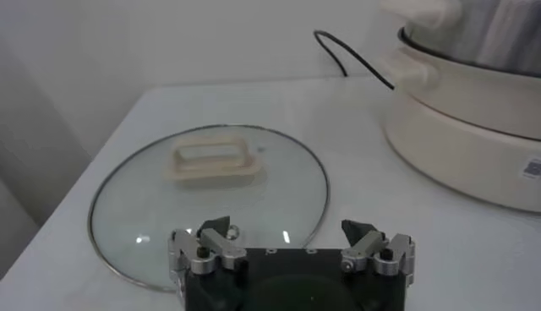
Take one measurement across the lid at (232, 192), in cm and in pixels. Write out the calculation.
True size ≈ 27.6 cm
Edge pixels: (90, 240), (320, 163)
Apparent size = √((320 - 90)² + (240 - 163)²) = 243 px
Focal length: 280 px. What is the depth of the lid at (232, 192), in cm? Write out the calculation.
Distance = focal length · true size / apparent size = 280 · 27.6 / 243 = 31.8 cm
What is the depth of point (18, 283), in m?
0.245
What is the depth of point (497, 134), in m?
0.270
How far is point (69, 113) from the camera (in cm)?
60.9
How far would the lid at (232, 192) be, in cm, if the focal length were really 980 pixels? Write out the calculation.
Distance = focal length · true size / apparent size = 980 · 27.6 / 243 = 111.3 cm
